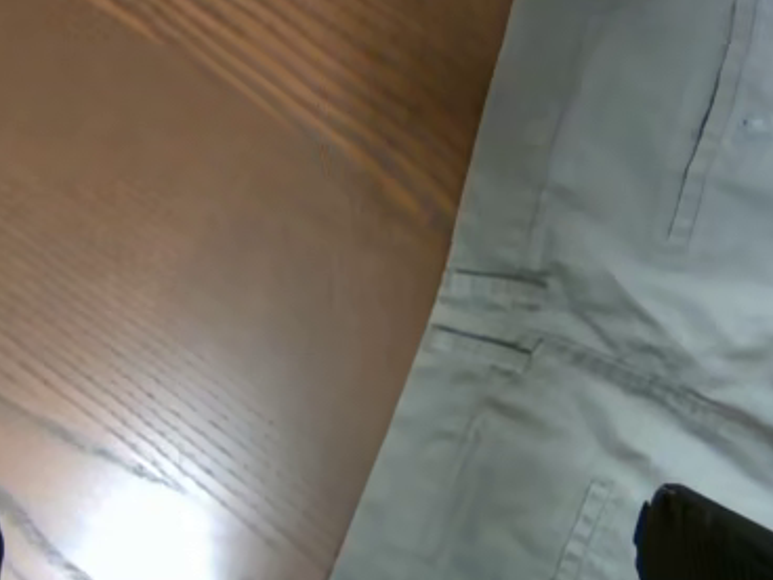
**How far forward, along the gripper's axis, is the cloth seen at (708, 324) from the tips of the jaws (inches)? Leave out the unit.**
9.2

**sideways move needed to align with the cloth (inches)?**
right by 7.9

